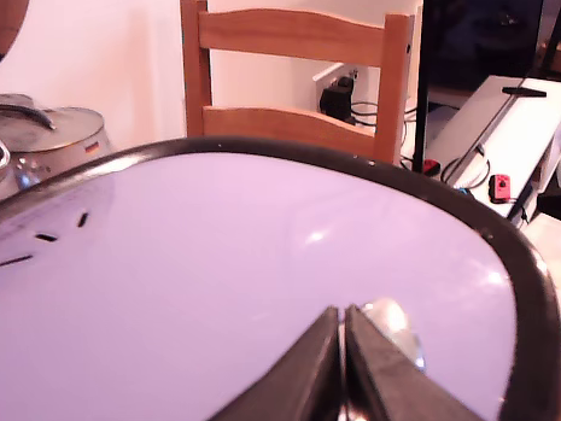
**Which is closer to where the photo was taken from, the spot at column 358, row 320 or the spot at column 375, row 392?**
The spot at column 375, row 392

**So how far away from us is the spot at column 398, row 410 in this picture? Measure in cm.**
8.3cm

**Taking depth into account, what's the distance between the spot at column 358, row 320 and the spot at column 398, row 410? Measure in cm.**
3.7cm

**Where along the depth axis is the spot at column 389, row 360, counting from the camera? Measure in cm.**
10.1cm

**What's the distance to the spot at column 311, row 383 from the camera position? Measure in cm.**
9.3cm

